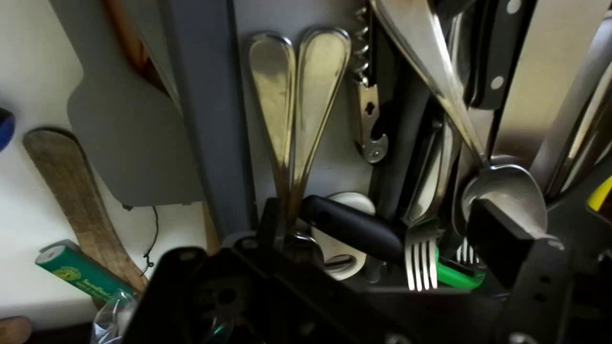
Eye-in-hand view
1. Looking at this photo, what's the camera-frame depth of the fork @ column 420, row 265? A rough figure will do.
roughly 25 cm
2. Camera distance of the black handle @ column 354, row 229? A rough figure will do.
roughly 23 cm
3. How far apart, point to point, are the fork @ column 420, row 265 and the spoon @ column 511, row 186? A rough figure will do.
roughly 8 cm
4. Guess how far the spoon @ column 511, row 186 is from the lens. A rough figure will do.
roughly 23 cm
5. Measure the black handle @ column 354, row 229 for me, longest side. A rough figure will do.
roughly 8 cm
